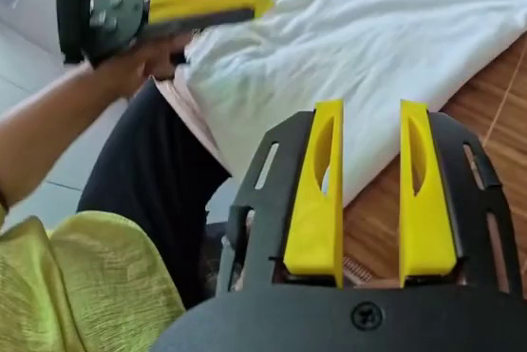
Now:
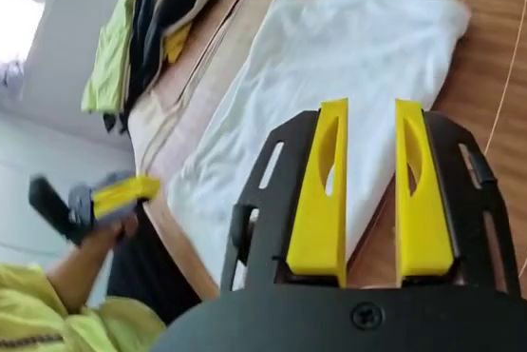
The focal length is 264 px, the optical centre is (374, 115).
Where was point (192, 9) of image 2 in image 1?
out of view
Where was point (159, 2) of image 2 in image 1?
out of view
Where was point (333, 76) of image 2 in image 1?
out of view
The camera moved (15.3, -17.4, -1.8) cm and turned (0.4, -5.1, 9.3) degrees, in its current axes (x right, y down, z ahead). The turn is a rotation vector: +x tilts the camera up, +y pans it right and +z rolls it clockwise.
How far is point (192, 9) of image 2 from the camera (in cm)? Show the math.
Same point in image 1: out of view, so can't triangulate
Estimated depth: about 54.8 cm
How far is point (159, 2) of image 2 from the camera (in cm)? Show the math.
Same point in image 1: out of view, so can't triangulate
Estimated depth: about 52.9 cm
